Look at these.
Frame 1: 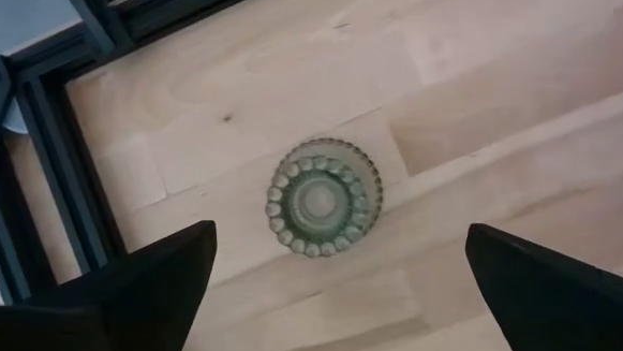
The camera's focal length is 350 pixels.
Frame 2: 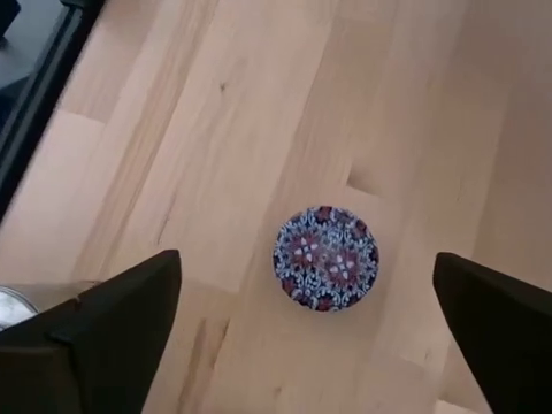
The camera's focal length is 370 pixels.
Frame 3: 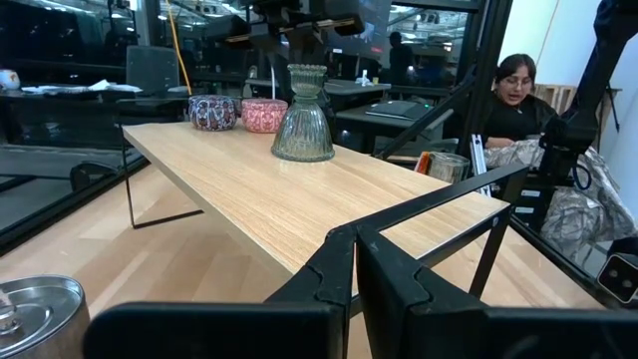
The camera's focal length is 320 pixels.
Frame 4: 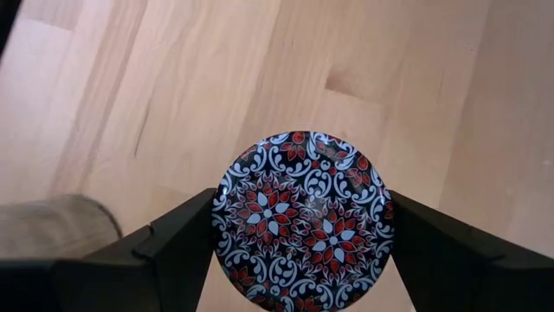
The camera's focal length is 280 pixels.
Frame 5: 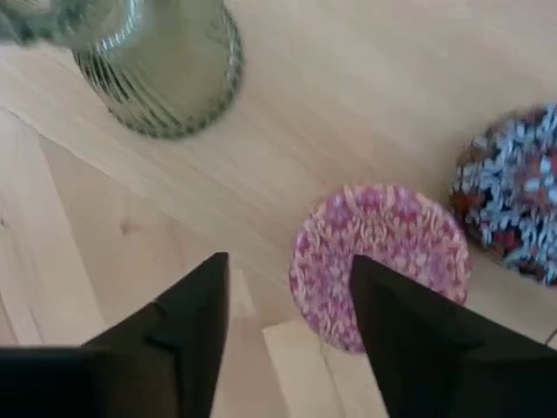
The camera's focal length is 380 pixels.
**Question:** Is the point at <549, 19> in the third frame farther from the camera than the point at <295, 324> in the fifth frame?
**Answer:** Yes

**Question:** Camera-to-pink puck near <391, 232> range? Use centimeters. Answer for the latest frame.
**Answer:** 13.4 cm

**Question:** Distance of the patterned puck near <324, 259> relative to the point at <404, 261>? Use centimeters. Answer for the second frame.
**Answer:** 6.9 cm

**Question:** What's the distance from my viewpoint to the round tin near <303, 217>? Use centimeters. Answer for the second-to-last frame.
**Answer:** 9.1 cm

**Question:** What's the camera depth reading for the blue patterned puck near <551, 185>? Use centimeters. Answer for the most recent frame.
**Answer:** 12.3 cm

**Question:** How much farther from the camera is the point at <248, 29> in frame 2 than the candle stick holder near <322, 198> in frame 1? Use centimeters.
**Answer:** 16.3 cm

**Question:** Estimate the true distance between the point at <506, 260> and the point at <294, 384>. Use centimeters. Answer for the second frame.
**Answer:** 16.2 cm

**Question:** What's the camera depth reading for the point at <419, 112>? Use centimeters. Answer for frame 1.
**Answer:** 21.6 cm

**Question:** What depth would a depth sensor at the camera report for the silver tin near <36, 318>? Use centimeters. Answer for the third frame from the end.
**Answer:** 19.6 cm

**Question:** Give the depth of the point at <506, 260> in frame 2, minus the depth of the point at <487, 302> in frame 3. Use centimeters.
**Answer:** -11.6 cm

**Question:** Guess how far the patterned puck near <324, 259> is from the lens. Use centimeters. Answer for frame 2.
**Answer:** 21.6 cm

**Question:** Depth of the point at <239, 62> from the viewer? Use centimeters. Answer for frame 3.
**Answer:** 343.4 cm

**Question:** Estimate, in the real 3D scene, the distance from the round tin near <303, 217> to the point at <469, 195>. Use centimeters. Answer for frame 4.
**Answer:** 15.3 cm

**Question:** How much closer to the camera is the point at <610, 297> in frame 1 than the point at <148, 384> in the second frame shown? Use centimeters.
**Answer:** 2.6 cm

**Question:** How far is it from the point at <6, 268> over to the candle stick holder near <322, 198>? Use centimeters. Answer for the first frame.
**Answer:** 22.1 cm

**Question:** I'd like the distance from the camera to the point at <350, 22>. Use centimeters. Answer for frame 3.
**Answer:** 37.9 cm

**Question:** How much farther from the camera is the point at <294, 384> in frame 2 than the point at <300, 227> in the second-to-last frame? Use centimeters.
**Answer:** 15.2 cm

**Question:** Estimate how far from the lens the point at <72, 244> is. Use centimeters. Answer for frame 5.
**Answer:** 33.8 cm

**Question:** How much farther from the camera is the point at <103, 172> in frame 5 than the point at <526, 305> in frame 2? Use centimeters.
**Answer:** 10.3 cm

